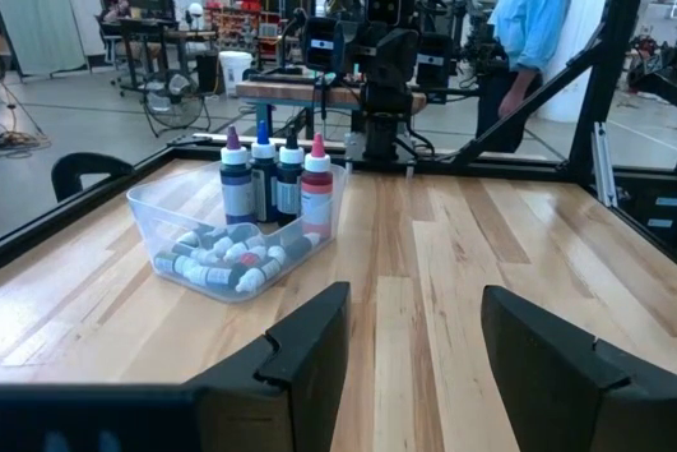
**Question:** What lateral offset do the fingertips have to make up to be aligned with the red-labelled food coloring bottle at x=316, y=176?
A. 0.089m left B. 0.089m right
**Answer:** A

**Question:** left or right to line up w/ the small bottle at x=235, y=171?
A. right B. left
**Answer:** B

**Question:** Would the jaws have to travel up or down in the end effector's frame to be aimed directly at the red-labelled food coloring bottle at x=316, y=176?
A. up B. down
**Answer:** B

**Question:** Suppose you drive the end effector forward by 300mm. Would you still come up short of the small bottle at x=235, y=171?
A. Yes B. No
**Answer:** A

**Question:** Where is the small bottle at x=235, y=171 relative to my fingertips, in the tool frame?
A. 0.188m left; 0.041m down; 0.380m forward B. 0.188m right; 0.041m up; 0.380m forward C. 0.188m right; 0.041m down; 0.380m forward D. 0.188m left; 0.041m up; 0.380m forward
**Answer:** A

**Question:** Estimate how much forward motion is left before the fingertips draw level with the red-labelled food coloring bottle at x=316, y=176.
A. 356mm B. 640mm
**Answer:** A

